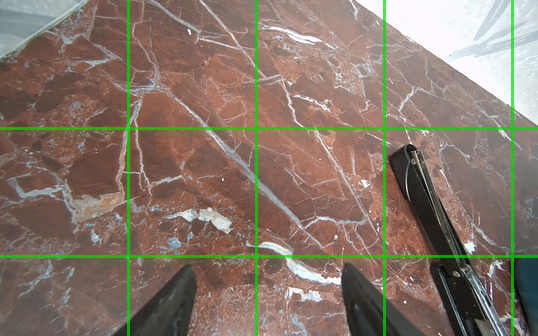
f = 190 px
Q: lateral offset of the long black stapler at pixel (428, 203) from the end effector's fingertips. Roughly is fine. right 193mm
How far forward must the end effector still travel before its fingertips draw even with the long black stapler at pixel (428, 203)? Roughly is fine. 119mm
